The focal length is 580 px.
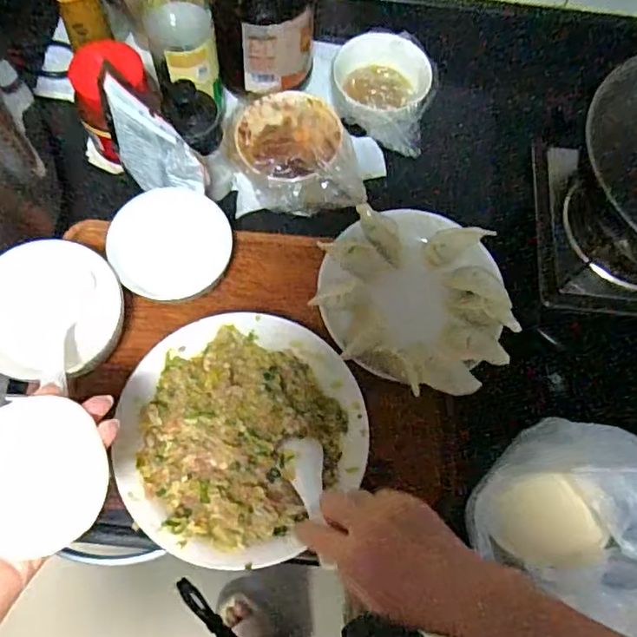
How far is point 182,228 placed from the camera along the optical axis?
542mm

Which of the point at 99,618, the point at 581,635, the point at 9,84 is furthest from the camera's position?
the point at 99,618

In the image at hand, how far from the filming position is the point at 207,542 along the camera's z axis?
1.458 ft

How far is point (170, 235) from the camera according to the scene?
1.771 ft

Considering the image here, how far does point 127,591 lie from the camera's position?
134.6cm

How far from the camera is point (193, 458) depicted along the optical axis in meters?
0.48

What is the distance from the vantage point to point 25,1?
67.2 centimetres

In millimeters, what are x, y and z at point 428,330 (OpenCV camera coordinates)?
(109, 12, 572)

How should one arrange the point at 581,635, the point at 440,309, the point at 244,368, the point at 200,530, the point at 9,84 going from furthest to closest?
the point at 9,84 → the point at 440,309 → the point at 244,368 → the point at 200,530 → the point at 581,635

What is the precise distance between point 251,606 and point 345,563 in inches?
39.70

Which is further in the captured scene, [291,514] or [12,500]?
[291,514]

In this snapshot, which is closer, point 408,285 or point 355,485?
point 355,485

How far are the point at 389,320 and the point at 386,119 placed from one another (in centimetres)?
22.4

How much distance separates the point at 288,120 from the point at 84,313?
1.019 ft

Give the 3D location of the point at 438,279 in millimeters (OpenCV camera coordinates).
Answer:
(120, -39, 576)

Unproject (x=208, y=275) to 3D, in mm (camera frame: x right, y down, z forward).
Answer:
(-103, -40, 540)

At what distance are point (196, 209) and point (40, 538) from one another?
1.066 ft

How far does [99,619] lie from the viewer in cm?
130.7

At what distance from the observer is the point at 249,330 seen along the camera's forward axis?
50.8 cm

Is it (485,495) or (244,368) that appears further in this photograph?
(244,368)

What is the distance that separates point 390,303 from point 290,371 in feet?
0.44

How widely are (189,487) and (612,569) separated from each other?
0.36m

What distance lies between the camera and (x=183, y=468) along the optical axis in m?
0.48
